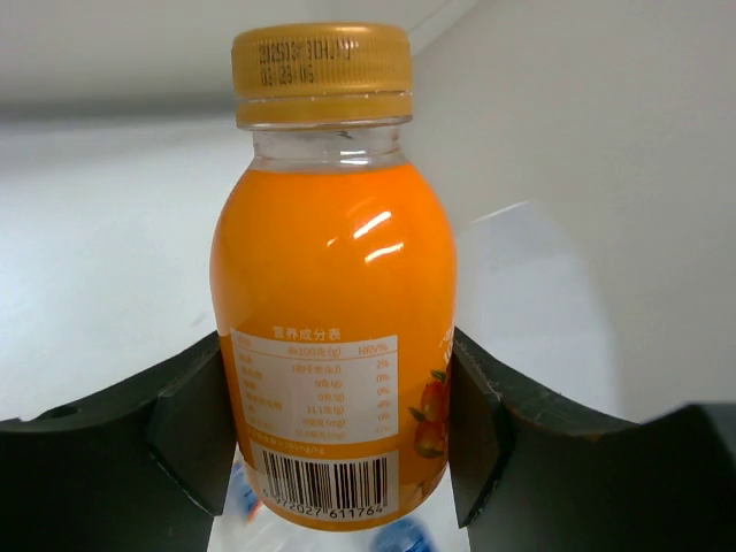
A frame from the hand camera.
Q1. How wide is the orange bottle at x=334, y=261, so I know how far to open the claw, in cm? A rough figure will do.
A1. 6 cm

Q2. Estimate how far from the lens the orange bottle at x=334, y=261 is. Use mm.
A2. 90 mm

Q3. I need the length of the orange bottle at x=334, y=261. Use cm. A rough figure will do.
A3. 11 cm

